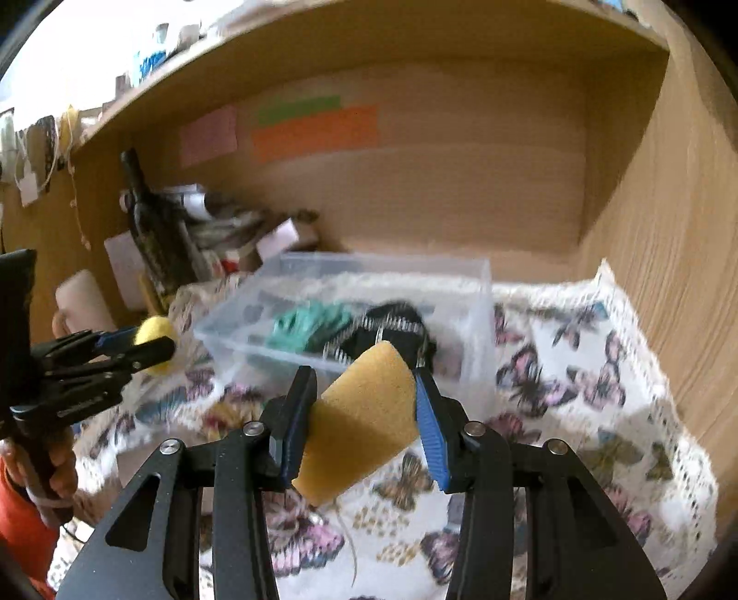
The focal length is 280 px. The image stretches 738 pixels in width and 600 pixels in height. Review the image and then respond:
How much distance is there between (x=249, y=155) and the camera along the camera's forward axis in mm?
405

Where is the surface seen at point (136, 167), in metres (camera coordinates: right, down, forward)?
(-0.315, -0.194, 0.270)

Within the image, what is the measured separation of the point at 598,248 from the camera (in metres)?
0.286

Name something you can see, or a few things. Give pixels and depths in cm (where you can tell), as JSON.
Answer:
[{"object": "ball", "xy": [155, 330], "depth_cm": 18.0}, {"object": "dark bottle", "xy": [152, 222], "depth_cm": 30.6}, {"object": "clear plastic bin", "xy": [475, 333]}, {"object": "yellow sponge", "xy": [360, 425], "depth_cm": 10.3}, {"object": "wooden side wall", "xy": [669, 231]}]

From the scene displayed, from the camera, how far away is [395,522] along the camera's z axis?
14.8 centimetres

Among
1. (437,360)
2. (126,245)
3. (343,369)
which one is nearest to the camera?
(343,369)

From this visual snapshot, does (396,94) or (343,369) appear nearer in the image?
(343,369)

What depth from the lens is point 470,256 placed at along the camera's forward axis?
42.0 cm

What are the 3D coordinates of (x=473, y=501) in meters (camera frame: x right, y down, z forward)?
(0.026, 0.045, 0.050)

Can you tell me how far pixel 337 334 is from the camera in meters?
0.284

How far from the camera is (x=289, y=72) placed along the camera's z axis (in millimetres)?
301

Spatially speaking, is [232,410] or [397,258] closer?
[232,410]

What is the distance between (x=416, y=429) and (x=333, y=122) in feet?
1.342

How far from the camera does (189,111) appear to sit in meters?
0.357

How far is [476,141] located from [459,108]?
5.4 cm

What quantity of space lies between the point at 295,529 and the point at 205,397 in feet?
0.562

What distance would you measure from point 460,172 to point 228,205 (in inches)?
14.62

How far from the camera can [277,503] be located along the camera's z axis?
6.44 inches
